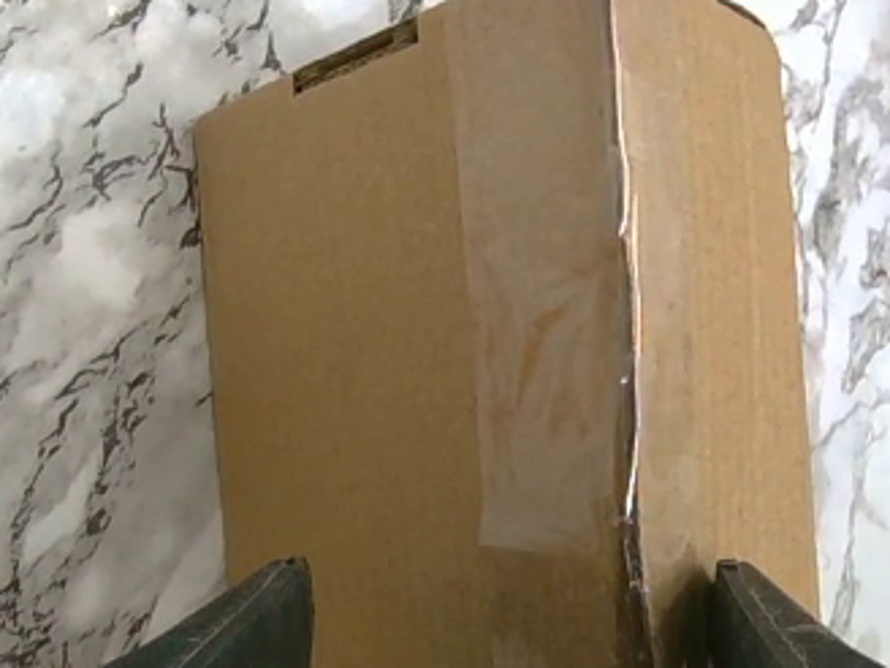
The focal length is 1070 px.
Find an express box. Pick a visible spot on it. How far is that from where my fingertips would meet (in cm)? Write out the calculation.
Where the fingertips would meet: at (504, 587), depth ≈ 14.9 cm
Express box: at (465, 471), depth ≈ 15.0 cm
Forward = object depth - fingertip depth = 15.0 - 14.9 = 0.1 cm
Right of the fingertips ≈ -0.6 cm
Down from the fingertips ≈ -1.6 cm
Distance = √(forward² + right² + down²) = √(0.1² + (-0.6)² + (-1.6)²) = 1.7 cm
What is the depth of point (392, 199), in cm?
15.9
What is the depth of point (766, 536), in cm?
16.0
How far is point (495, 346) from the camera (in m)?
0.146
